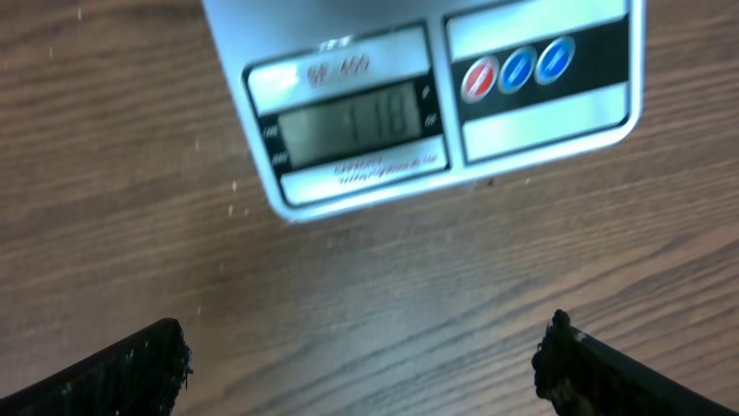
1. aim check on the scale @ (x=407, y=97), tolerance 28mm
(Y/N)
N
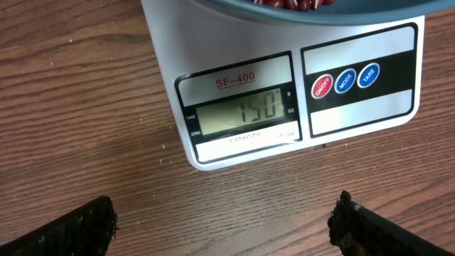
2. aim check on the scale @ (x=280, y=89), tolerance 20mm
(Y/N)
N
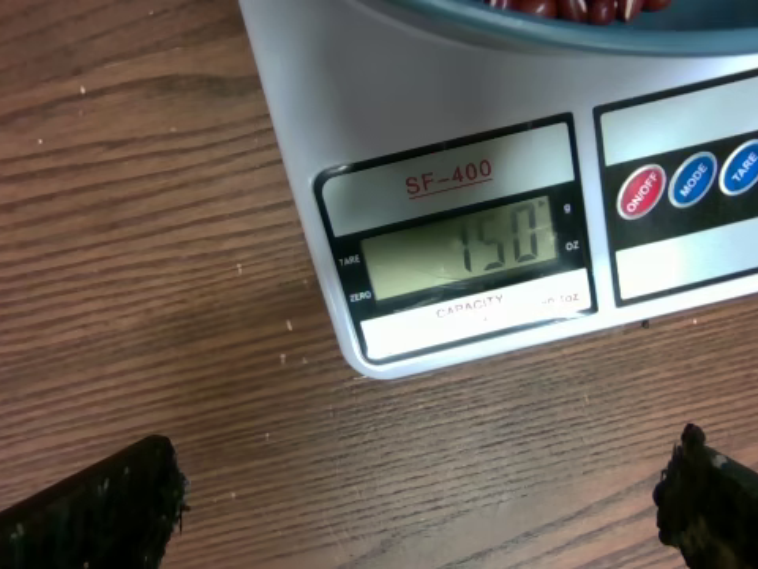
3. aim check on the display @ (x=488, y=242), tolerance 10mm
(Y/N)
N
